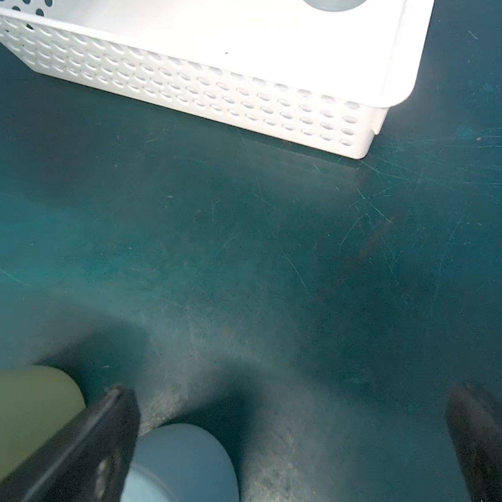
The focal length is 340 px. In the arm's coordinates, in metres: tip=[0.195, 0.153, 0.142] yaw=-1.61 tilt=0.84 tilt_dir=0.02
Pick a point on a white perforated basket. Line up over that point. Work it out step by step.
White perforated basket: at (217, 47)
Spot straight below the gripper: (300, 387)
Offset right in the image ≈ -0.073 m
Offset up in the image ≈ 0.268 m
Image right, in the arm's axes = (cos(yaw), sin(yaw)) = (cos(-1.61), sin(-1.61)) = (-0.039, -0.999)
Image up, in the arm's axes = (-sin(yaw), cos(yaw)) = (0.999, -0.039)
Move = offset right × image right + offset up × image up = -0.073 × (-0.039, -0.999) + 0.268 × (0.999, -0.039) = (0.271, 0.062) m
New position = tip + move = (0.195, 0.153) + (0.271, 0.062) = (0.466, 0.215) m
Length of the move = √(0.271² + 0.062²) = 0.278 m
Lined up before the move (within 0.02 m)? 0.278 ≥ 0.02, so no
